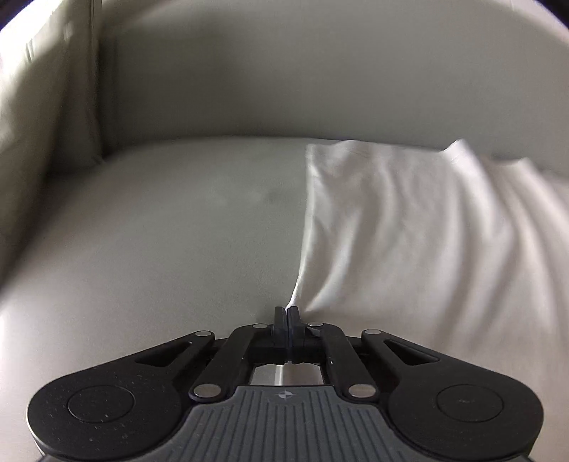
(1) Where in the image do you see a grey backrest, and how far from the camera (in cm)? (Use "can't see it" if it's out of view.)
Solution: 302,78, 32.3 cm
